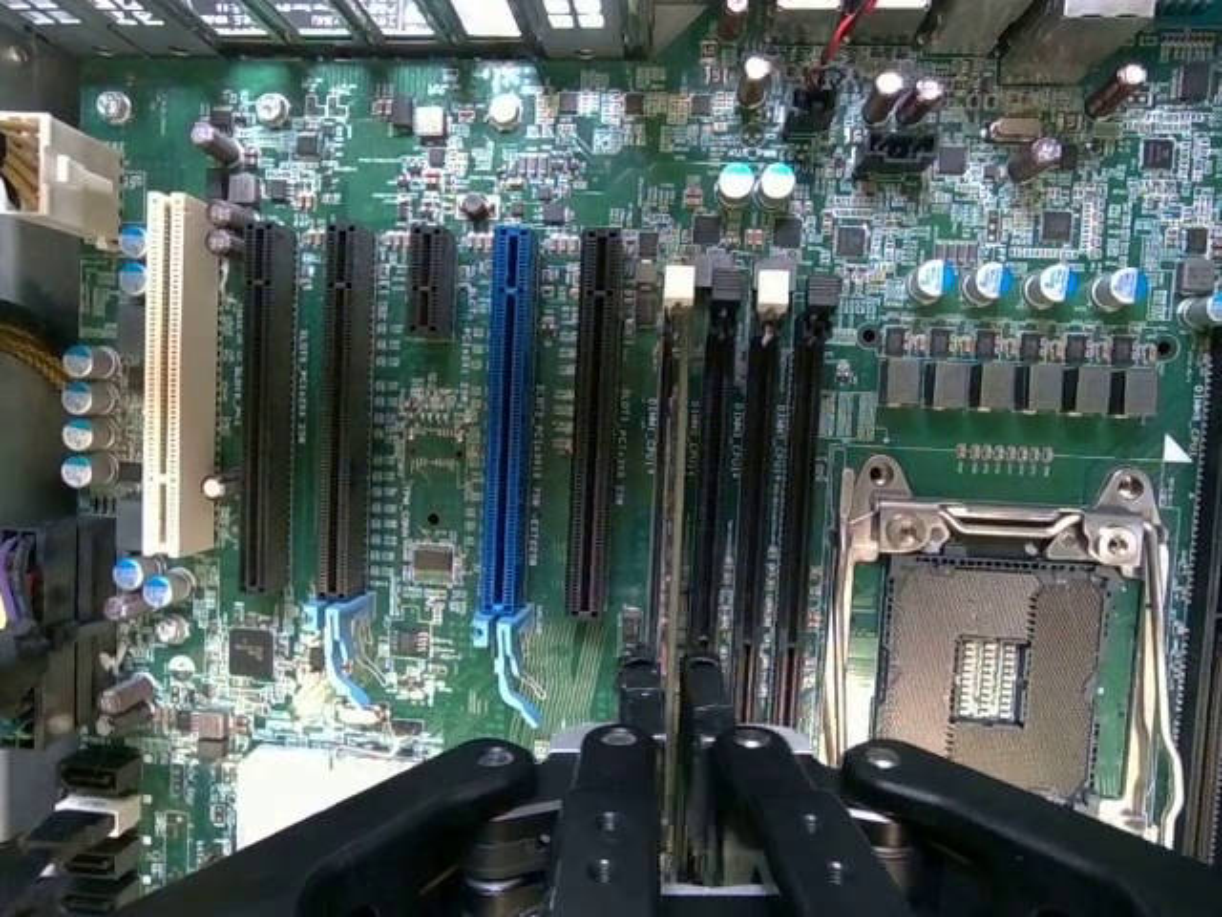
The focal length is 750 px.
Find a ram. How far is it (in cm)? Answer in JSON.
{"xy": [671, 497], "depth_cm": 17.9}
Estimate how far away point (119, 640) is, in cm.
19.6
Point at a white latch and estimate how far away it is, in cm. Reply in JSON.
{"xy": [678, 289], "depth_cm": 16.2}
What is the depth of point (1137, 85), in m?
0.158
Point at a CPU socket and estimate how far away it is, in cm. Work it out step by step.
Location: (986, 669)
Edges: (828, 637), (1167, 656)
Size in pixels = √((1167 - 828)² + (656 - 637)²) = 340 px
Physical size ≈ 7.7 cm
Depth = focal length · physical size / size in pixels = 750 · 7.7 / 340 = 17.0 cm
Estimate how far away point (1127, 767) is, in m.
0.174
